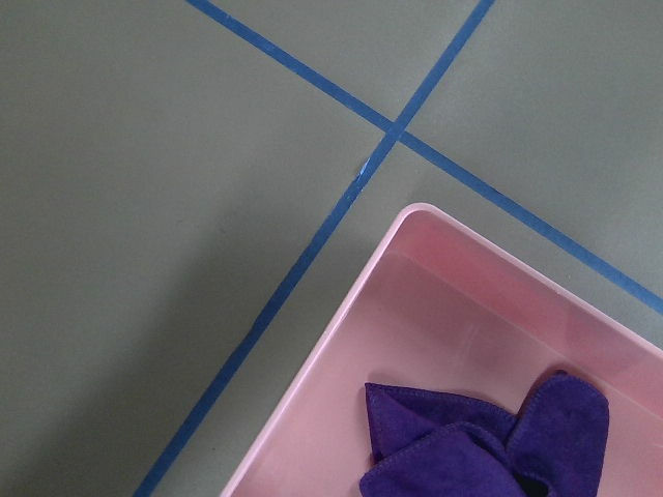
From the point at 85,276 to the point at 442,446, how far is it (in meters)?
0.277

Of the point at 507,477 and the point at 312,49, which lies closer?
the point at 507,477

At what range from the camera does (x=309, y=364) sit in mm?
251

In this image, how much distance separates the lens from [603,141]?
1.247 feet

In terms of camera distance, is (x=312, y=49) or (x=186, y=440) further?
(x=312, y=49)

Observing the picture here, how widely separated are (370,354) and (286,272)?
0.086 metres

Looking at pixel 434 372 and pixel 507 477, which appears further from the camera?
pixel 434 372

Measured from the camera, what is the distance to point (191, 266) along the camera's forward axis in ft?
1.162

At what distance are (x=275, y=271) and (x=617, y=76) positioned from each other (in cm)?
31.9

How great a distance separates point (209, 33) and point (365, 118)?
0.462ft

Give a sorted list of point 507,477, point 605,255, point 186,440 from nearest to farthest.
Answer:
point 507,477, point 186,440, point 605,255

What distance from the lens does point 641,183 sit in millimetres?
376

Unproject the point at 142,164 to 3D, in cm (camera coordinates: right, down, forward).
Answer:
(-14.4, -6.3, 36.3)

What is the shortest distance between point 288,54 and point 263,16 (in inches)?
1.51

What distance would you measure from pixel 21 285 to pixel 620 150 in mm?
467

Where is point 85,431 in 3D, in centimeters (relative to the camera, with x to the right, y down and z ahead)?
(-17.4, 13.0, 33.6)

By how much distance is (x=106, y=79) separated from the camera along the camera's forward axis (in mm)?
371

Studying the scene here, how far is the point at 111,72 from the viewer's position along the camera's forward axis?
371mm

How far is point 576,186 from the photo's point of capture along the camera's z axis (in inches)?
14.73

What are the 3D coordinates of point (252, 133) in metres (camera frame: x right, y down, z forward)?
(-0.062, -0.088, 0.370)

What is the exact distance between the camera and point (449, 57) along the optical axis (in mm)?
385

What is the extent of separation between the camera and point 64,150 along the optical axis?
36.1 centimetres

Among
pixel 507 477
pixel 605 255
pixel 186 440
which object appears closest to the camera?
pixel 507 477
